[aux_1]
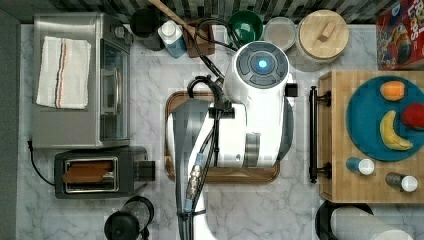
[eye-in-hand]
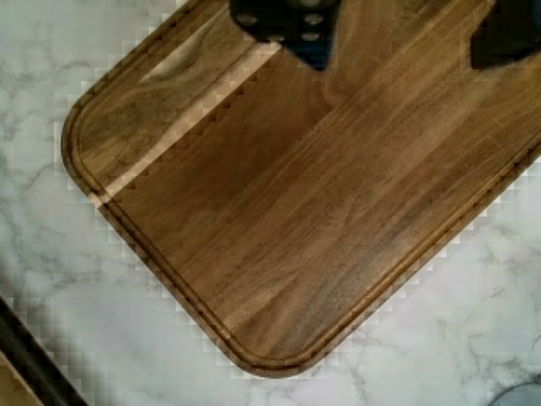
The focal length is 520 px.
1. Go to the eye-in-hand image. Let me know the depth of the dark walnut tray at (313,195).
448 mm.
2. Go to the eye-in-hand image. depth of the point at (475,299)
438 mm.
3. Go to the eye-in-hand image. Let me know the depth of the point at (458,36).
455 mm.
